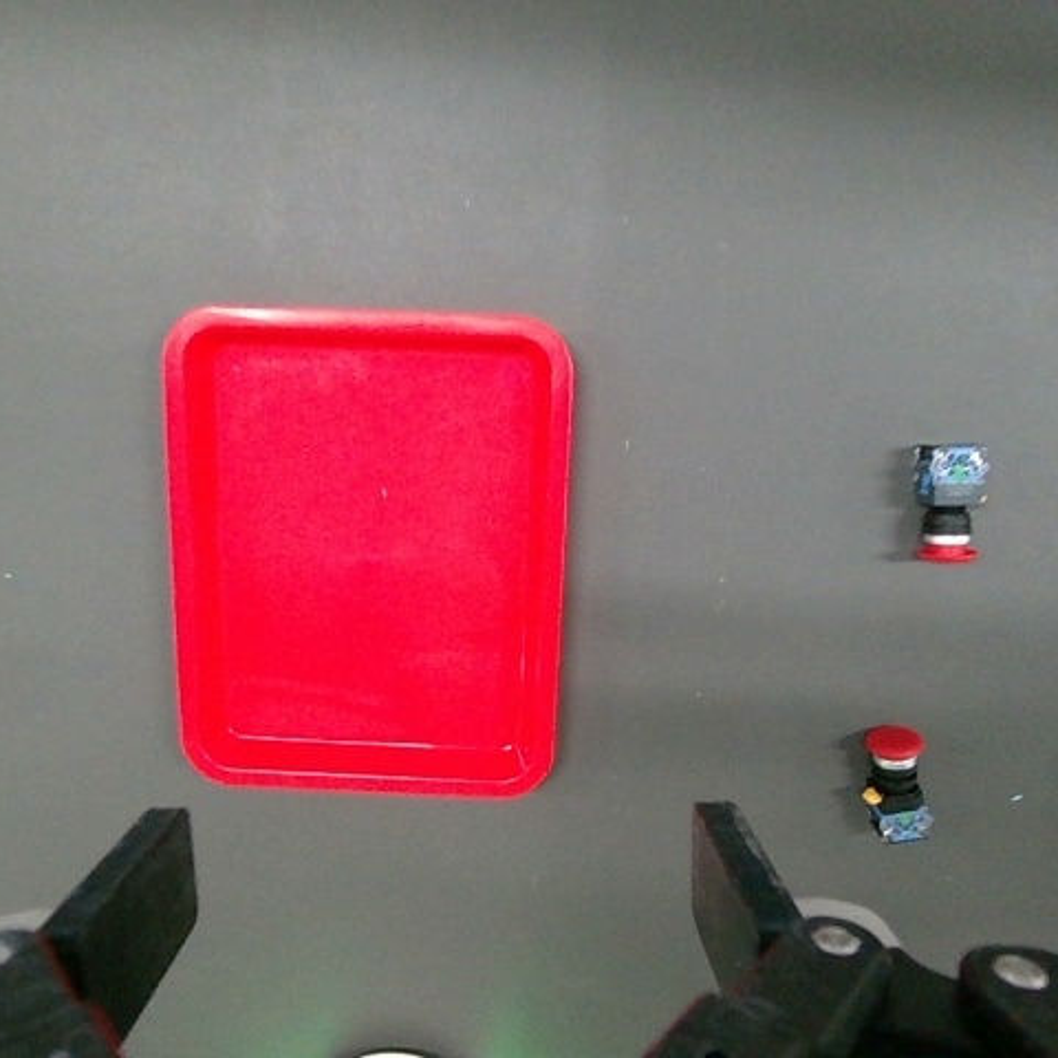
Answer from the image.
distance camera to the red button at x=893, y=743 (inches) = 23.7
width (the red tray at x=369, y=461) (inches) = 10.5
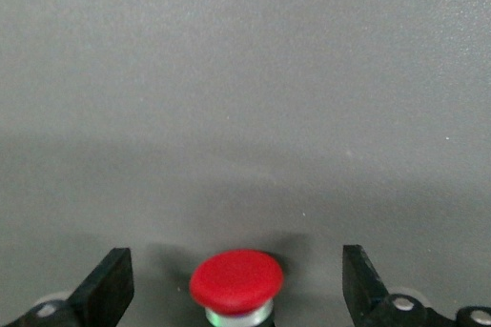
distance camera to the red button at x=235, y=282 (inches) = 5.9
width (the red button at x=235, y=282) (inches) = 1.5
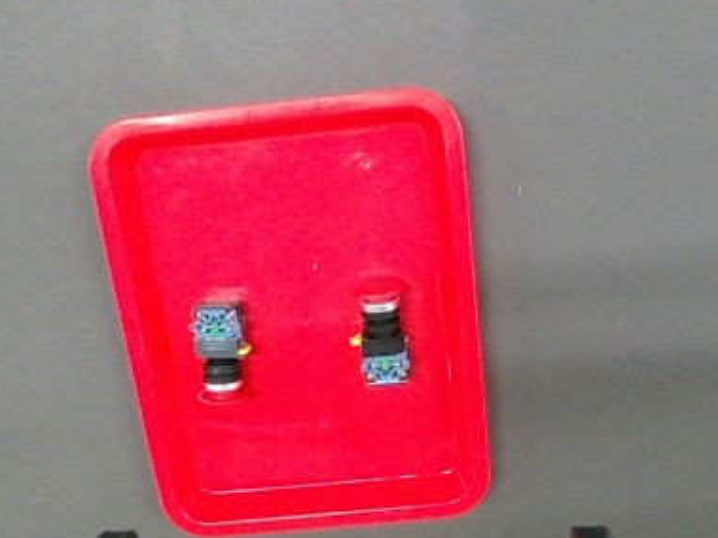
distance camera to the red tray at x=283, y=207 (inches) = 21.7
